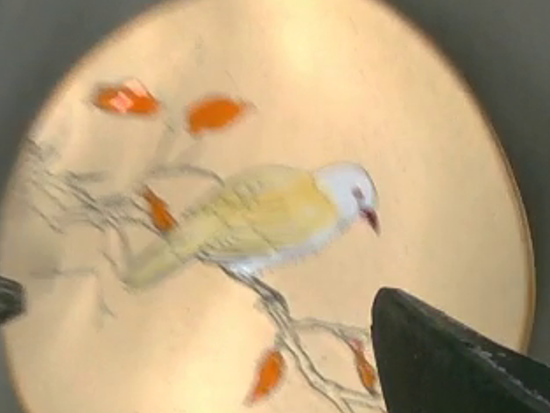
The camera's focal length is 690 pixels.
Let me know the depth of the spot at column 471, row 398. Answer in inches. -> about 4.1 in
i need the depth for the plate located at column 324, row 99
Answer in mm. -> about 250 mm
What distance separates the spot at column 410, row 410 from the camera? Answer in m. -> about 0.130 m
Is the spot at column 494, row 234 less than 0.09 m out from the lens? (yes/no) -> no
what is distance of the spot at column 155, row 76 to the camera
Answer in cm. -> about 27.3 cm
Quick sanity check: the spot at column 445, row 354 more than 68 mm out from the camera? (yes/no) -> yes
